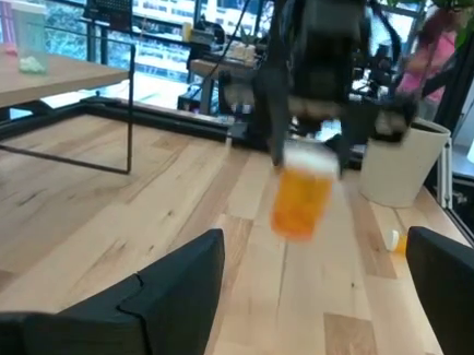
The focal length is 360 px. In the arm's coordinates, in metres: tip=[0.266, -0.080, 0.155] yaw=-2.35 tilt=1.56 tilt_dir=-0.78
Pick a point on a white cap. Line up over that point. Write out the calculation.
White cap: pixel (21, 6)
Where the gripper would land: below the picture
Error right in the picture: about -0.264 m
Error up in the picture: about 0.253 m
Picture right, in the arm's axes = (cos(yaw), sin(yaw)) = (cos(-2.35), sin(-2.35)) = (-0.703, -0.711)
Picture up, in the arm's axes = (-sin(yaw), cos(yaw)) = (0.711, -0.703)
Move = error right * picture right + error up * picture up = -0.264 * (-0.703, -0.711) + 0.253 * (0.711, -0.703) = (0.365, 0.010) m
New position = tip + move = (0.266, -0.080) + (0.365, 0.010) = (0.631, -0.070) m
Distance to move = sqrt(0.365^2 + 0.010^2) = 0.365 m
Lined up before moving (within 0.02 m)? 0.365 >= 0.02, so no
